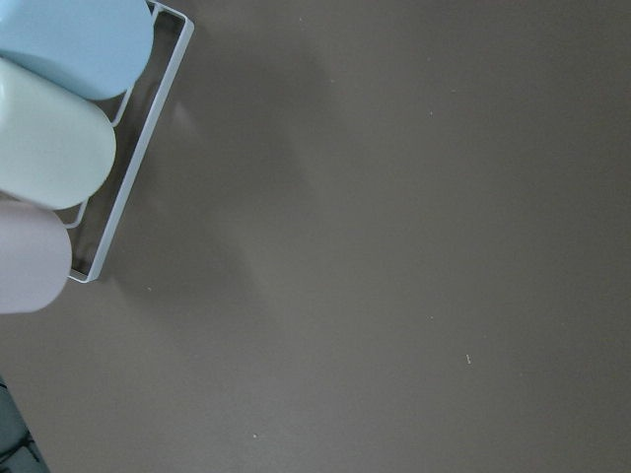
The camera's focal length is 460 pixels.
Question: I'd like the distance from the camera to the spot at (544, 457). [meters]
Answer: Somewhere near 0.360 m.

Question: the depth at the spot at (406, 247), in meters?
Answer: Depth: 0.352 m.

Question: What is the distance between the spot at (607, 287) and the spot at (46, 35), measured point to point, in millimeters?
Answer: Estimated: 393 mm.

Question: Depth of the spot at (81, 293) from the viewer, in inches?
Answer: 15.0 in.

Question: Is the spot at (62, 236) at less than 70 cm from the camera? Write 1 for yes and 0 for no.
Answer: 1

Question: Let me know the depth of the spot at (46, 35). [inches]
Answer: Roughly 8.8 in from the viewpoint.

